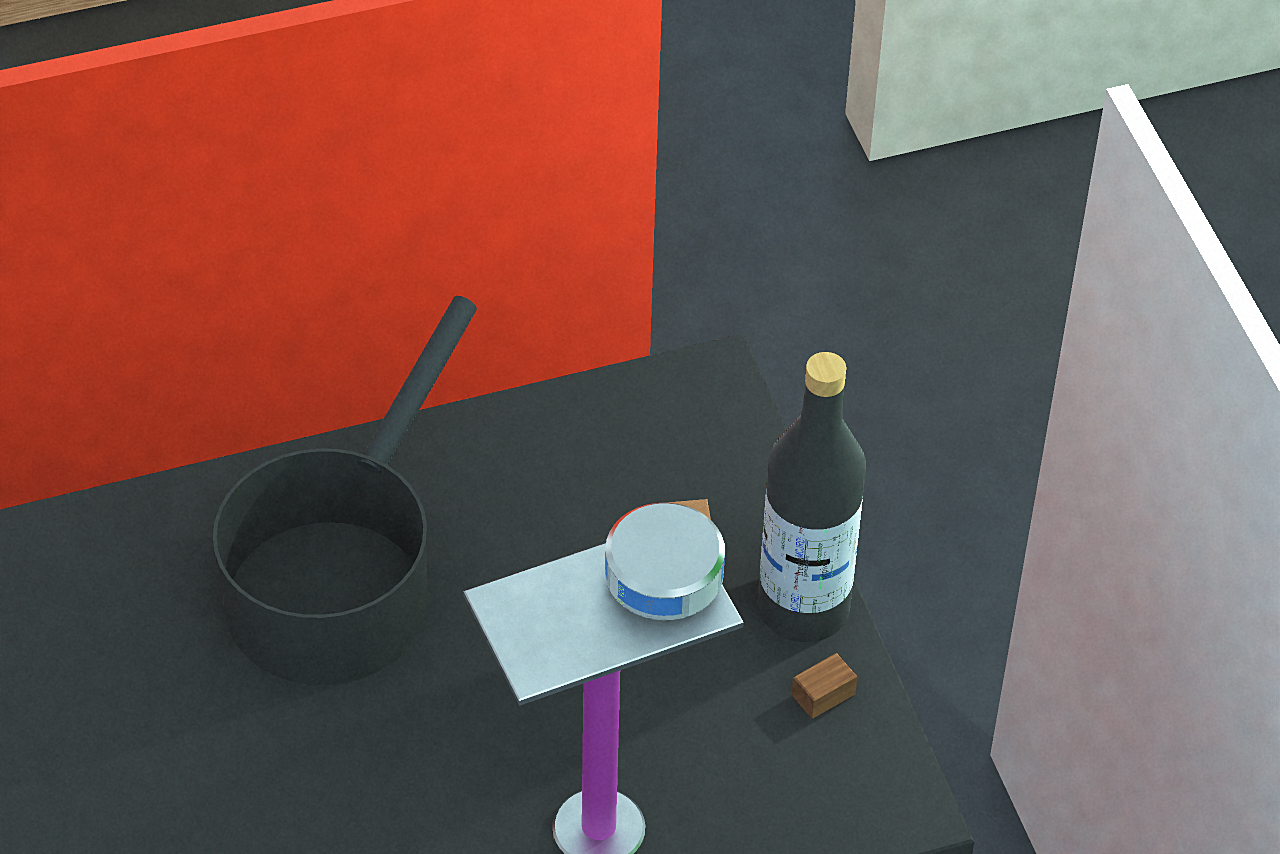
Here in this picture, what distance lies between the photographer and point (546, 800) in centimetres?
272.6

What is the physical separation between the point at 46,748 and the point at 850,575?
2.141ft

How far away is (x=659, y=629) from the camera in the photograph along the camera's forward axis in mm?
2468

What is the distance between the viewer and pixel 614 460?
9.654 ft

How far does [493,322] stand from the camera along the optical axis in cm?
334.2

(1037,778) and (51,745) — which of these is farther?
(1037,778)

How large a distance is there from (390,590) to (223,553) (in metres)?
0.159

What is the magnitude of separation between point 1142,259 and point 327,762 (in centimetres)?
82.1

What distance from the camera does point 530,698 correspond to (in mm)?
2432

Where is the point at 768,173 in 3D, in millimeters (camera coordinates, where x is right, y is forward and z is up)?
(158, 4281, 312)

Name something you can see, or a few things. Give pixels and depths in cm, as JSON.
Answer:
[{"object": "block", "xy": [824, 685], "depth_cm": 276.7}, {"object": "bottle", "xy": [812, 513], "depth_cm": 269.5}]

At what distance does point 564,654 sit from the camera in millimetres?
2452

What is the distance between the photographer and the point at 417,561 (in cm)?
275.2

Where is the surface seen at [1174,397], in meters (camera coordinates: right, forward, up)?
(0.457, 2.974, 0.025)

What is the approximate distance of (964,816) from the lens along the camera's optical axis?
3693 mm

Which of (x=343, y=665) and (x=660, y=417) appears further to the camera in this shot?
(x=660, y=417)

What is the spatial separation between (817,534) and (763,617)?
0.474 feet
